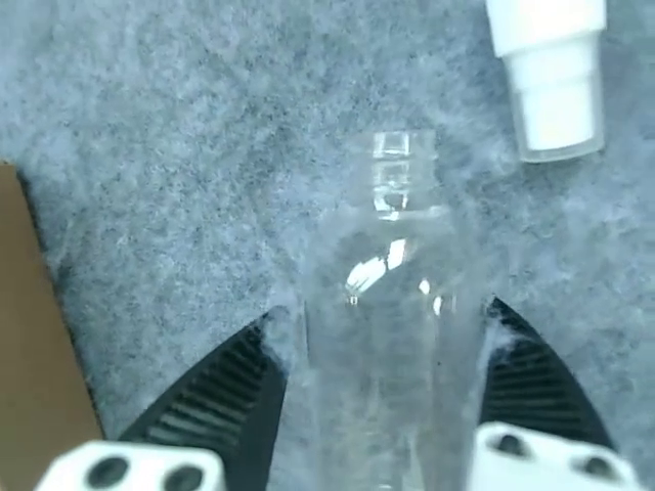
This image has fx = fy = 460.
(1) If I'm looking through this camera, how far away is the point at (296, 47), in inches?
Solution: ~5in.
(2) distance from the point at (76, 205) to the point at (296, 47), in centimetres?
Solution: ~8cm.
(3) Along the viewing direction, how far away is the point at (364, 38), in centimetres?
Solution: ~11cm.
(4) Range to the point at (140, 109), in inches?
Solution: ~5in.
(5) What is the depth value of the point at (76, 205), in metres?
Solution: ~0.13m.
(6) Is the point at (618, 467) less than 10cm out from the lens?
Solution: Yes.
